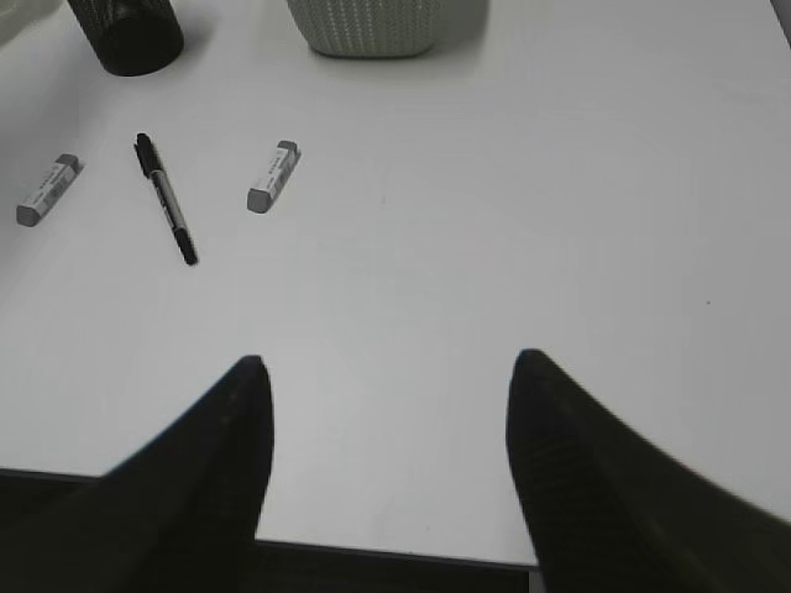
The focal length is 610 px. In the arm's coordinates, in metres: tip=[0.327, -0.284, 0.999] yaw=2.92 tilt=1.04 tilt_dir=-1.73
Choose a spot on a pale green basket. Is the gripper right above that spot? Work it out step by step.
Pale green basket: pixel (372, 25)
Where the gripper would land: (432, 581)
Offset right in the picture: about -0.025 m
Offset up in the picture: about 0.396 m
Picture right, in the arm's axes = (cos(yaw), sin(yaw)) = (cos(2.92), sin(2.92)) = (-0.976, 0.220)
Picture up, in the arm's axes = (-sin(yaw), cos(yaw)) = (-0.220, -0.976)
Move = offset right * picture right + offset up * picture up = -0.025 * (-0.976, 0.220) + 0.396 * (-0.220, -0.976) = (-0.063, -0.392) m
Target = tip + move = (0.327, -0.284) + (-0.063, -0.392) = (0.264, -0.676) m
Distance to move = sqrt((-0.063)^2 + (-0.392)^2) = 0.397 m
Lined up (within 0.02 m)? 0.397 >= 0.02, so no
